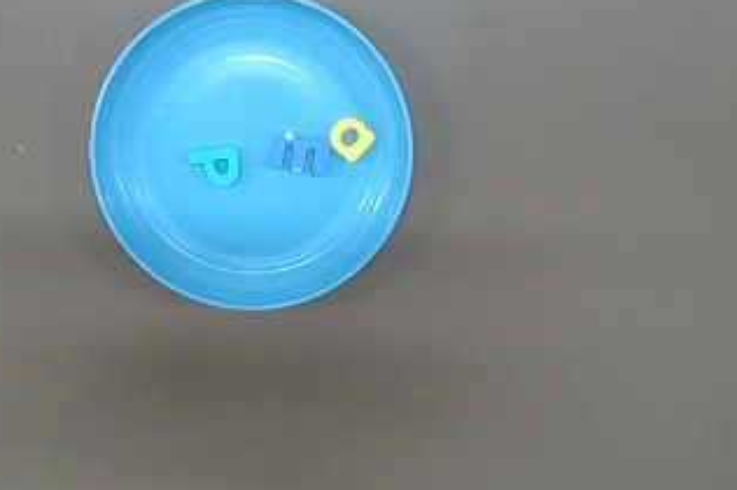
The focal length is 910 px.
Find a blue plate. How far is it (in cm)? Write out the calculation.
Position in the image: (250, 120)
Endpoints: (92, 150), (411, 150)
Size in pixels = 411 - 92 = 319 px
Physical size ~ 19.6 cm
Depth = focal length * physical size / size in pixels = 910 * 19.6 / 319 = 55.9 cm
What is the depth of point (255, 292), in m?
0.572
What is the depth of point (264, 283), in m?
0.573
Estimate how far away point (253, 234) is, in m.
0.576
